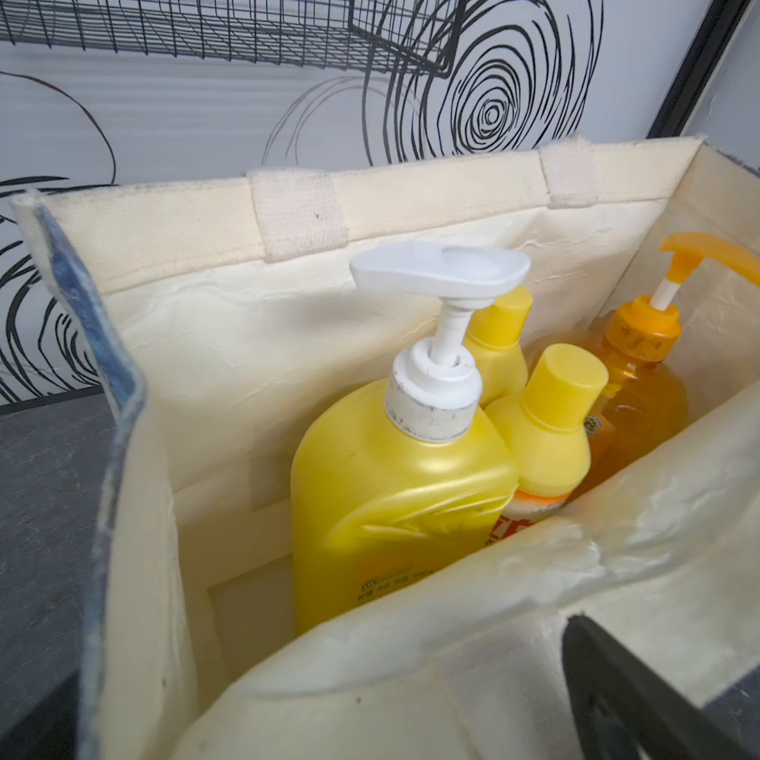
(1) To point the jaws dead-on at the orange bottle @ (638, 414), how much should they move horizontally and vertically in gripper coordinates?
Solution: right by 6.5 in and down by 1.6 in
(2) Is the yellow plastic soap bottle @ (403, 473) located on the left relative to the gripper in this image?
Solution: no
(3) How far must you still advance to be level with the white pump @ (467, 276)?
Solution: 2.5 in
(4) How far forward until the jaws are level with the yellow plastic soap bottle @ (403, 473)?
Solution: 2.8 in
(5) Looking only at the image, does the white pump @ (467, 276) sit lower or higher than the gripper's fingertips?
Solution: higher
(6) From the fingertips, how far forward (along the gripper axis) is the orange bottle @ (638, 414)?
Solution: 6.3 in
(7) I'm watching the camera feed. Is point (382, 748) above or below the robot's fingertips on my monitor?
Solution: below
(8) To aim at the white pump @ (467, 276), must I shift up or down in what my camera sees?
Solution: up
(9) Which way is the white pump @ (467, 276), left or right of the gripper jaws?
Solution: right
